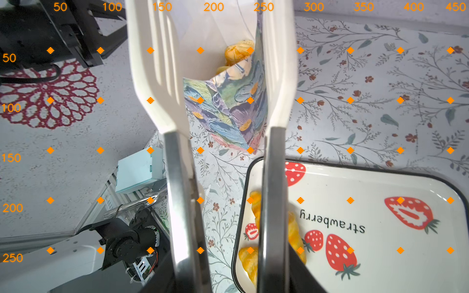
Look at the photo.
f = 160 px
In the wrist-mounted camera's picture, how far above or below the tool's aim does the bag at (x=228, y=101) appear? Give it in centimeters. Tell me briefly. Move 3.4 centimeters up.
